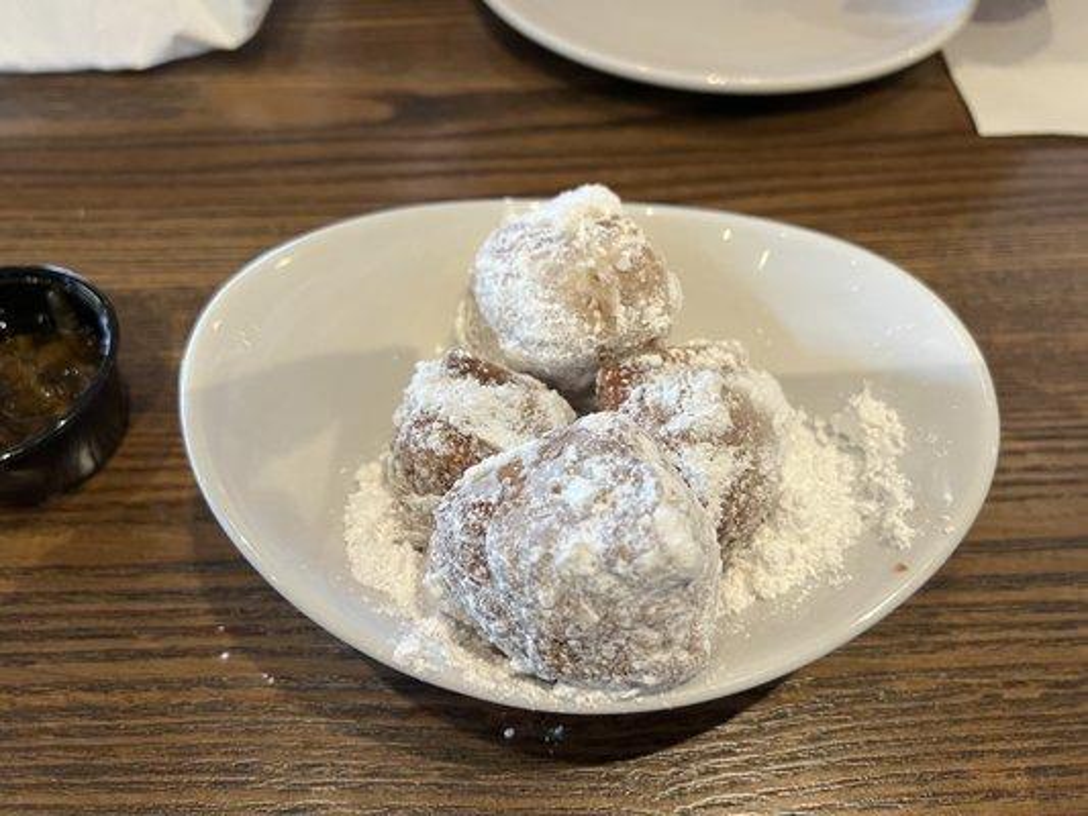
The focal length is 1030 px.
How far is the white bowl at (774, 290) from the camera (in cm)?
26.5
